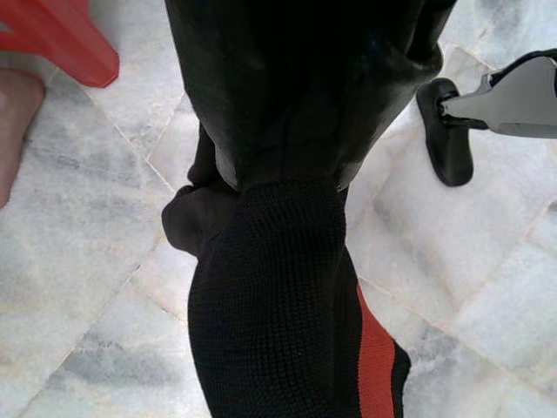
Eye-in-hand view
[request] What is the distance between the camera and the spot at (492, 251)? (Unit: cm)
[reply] 61.6
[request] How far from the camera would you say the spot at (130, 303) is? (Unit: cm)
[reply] 57.7
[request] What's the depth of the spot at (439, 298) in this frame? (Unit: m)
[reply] 0.611
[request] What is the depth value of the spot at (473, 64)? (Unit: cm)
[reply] 61.0
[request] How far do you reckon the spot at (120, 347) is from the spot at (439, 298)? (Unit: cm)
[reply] 55.6
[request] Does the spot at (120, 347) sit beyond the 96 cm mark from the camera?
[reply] No.
